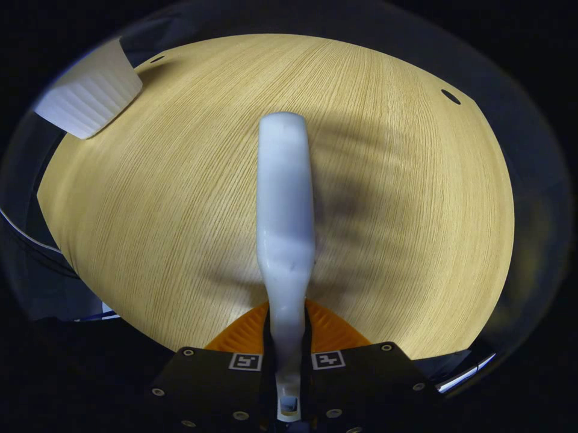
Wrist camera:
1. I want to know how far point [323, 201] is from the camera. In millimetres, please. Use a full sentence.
The distance from the camera to point [323, 201] is 150mm.
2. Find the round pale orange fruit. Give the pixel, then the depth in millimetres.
I can't spot any round pale orange fruit.
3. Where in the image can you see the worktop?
[404, 240]
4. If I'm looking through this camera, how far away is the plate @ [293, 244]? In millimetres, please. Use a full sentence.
No plate in view, so I can't say.
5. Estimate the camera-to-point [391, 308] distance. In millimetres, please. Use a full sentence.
Point [391, 308] lies at roughly 137mm from the camera.
